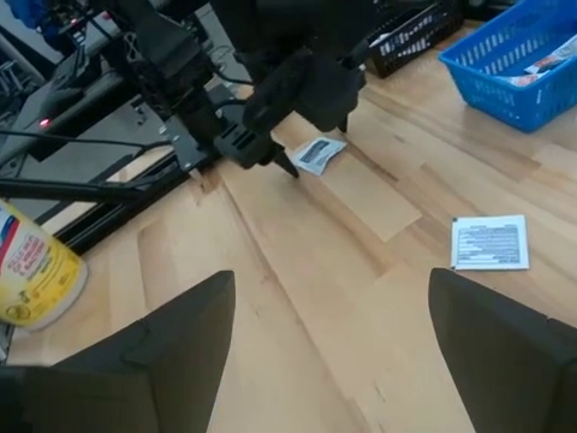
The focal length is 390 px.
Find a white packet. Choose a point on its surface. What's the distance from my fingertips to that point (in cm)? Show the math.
Where the fingertips would meet: at (335, 285), depth: about 10.9 cm
White packet: at (314, 156), depth: about 45.3 cm
Forward = object depth - fingertip depth = 45.3 - 10.9 = 34.4 cm
Right of the fingertips: about 0.8 cm
Down from the fingertips: about -9.0 cm
Straight-line distance = sqrt(forward^2 + right^2 + down^2) = sqrt(34.4^2 + 0.8^2 + (-9.0)^2) = 35.6 cm
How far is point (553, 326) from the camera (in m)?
0.071
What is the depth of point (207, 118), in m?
0.530
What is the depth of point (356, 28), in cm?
27.9
